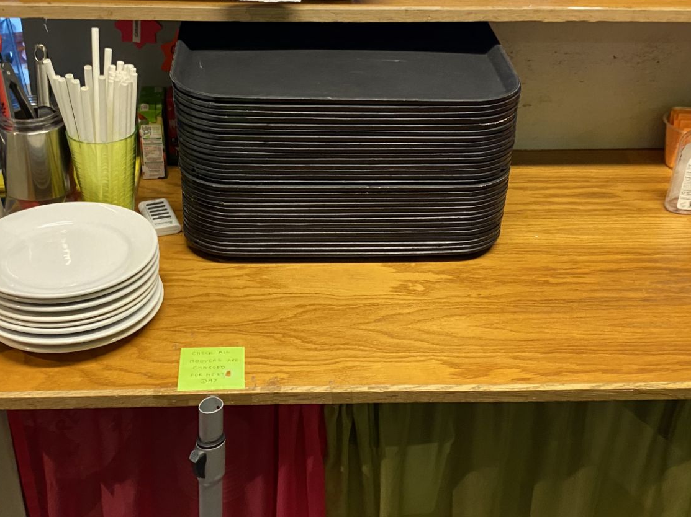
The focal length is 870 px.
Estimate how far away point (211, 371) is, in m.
1.043
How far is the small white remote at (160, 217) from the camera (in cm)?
135.3
